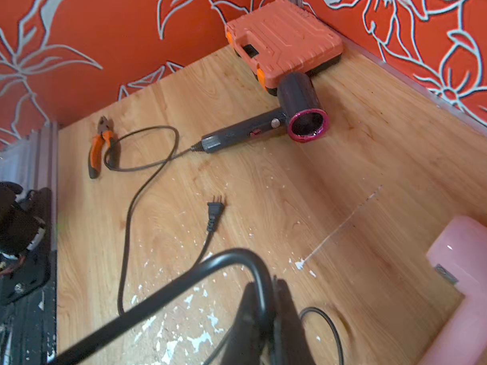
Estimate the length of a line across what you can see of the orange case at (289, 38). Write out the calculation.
Physical size ~ 19.6 cm
Endpoints: (245, 61), (322, 23)
Apparent size = sqrt((322 - 245)**2 + (61 - 23)**2) = 86 px
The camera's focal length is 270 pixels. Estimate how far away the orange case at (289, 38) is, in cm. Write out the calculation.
Depth = focal length * physical size / apparent size = 270 * 19.6 / 86 = 61.5 cm
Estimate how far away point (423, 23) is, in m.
0.490
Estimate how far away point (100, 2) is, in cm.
59.4
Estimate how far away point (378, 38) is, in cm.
60.2
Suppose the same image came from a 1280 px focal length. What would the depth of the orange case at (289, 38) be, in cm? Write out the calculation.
Depth = focal length * physical size / apparent size = 1280 * 19.6 / 86 = 291.7 cm
